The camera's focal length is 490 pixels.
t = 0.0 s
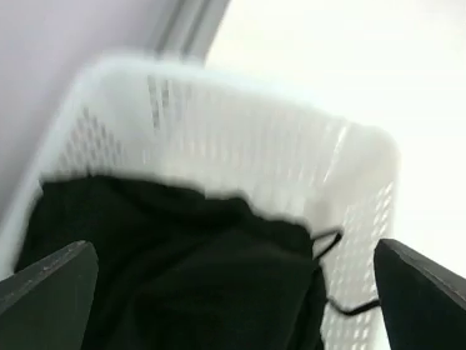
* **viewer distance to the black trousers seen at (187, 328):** 27.2 cm
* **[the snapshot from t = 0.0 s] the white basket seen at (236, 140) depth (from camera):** 41.8 cm
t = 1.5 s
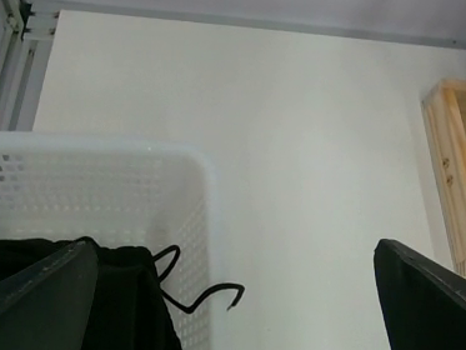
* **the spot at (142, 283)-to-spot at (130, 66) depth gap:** 29.2 cm
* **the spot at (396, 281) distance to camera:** 12.9 cm
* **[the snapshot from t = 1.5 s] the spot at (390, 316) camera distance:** 13.5 cm
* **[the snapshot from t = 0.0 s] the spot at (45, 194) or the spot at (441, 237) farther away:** the spot at (441, 237)
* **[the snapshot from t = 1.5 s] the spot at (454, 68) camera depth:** 67.6 cm
